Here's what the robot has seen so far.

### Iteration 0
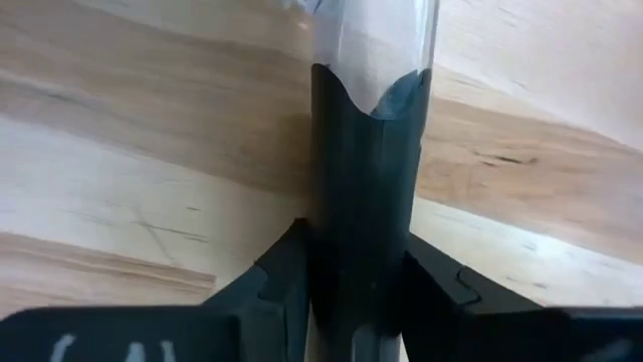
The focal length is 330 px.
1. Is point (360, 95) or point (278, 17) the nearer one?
point (360, 95)

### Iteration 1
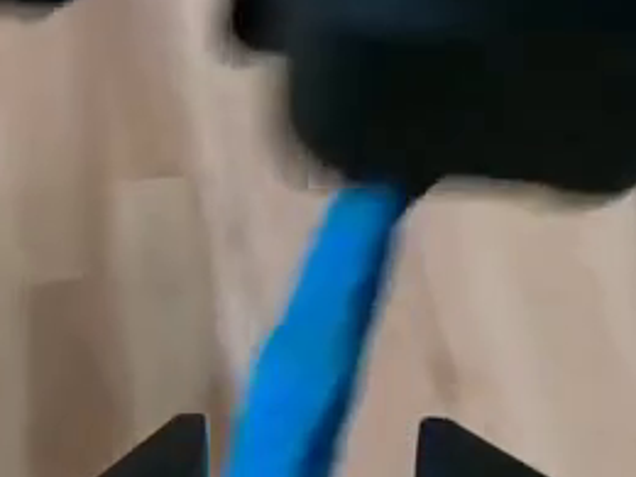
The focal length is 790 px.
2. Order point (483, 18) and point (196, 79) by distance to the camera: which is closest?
point (483, 18)
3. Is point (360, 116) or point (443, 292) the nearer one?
point (360, 116)
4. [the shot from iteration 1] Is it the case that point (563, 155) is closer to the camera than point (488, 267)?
yes

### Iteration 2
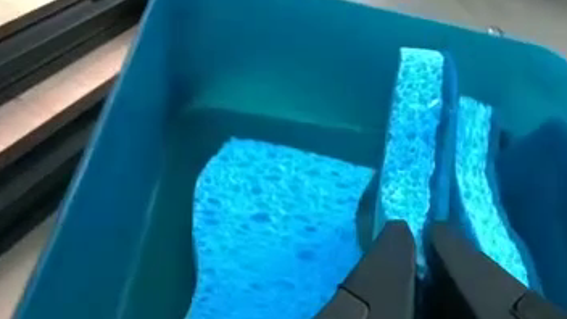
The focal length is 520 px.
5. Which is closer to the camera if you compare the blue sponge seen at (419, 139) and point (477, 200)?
the blue sponge seen at (419, 139)
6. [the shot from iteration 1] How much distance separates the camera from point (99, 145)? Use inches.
14.9in
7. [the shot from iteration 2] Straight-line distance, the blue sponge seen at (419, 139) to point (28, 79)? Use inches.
7.9in
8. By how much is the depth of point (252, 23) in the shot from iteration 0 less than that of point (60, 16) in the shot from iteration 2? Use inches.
7.0in
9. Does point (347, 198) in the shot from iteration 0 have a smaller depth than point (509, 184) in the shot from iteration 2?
yes
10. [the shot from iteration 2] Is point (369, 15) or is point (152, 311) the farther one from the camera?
point (369, 15)
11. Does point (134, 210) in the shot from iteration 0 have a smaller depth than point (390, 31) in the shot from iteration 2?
yes
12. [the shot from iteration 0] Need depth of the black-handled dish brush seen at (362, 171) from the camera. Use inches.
2.8in
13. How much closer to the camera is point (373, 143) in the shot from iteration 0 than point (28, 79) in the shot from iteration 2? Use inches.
7.2in
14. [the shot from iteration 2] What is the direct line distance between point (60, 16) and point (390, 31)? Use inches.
6.2in
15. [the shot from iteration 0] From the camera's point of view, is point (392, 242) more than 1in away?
yes
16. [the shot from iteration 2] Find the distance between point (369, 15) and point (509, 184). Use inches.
3.8in
